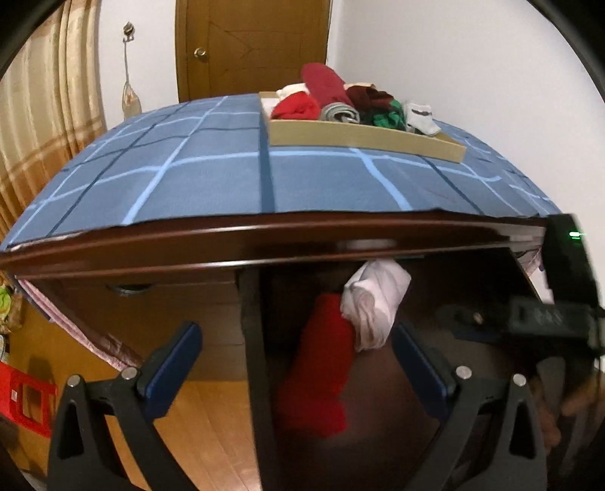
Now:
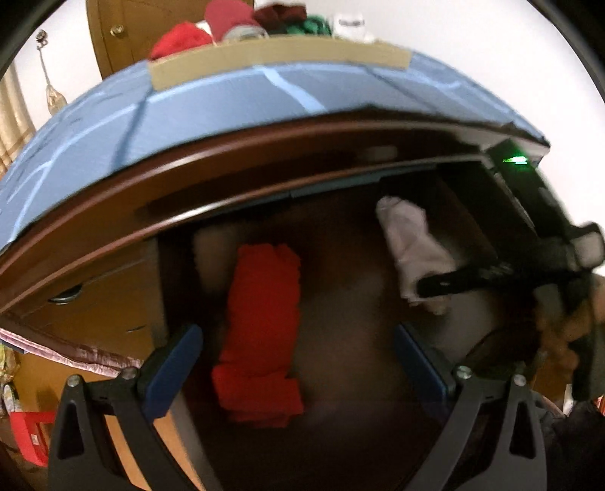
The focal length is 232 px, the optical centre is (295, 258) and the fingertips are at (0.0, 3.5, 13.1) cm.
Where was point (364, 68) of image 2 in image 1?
[430, 163]
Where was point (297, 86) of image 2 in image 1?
[387, 179]
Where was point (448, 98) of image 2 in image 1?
[490, 195]
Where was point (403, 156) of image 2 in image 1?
[451, 243]
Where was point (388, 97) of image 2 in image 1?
[449, 200]
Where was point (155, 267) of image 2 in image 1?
[256, 294]
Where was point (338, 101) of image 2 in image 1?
[418, 201]
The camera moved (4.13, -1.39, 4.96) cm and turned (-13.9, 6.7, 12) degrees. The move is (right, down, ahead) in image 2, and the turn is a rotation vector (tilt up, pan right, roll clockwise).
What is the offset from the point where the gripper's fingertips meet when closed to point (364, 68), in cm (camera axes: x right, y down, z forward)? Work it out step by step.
In image 1: (430, 163)
Lens distortion: too large to triangulate
Depth ≈ 17.7 cm
Right of the camera ≈ 7.4 cm
Down from the camera ≈ -20.4 cm
Offset = (right, down, depth) − fingertips = (7.4, -20.4, 17.7) − (0.0, 3.5, 13.1) = (7.4, -23.9, 4.6) cm
Would closing now pinch that exact spot? no
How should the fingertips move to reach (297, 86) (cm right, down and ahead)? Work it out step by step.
In image 1: (387, 179)
Lens distortion: too large to triangulate
Depth ≈ 12.5 cm
Right of the camera ≈ 0.1 cm
Down from the camera ≈ -11.7 cm
Offset = (right, down, depth) − fingertips = (0.1, -11.7, 12.5) − (0.0, 3.5, 13.1) = (0.1, -15.2, -0.6) cm
Would closing now pinch that exact spot? no
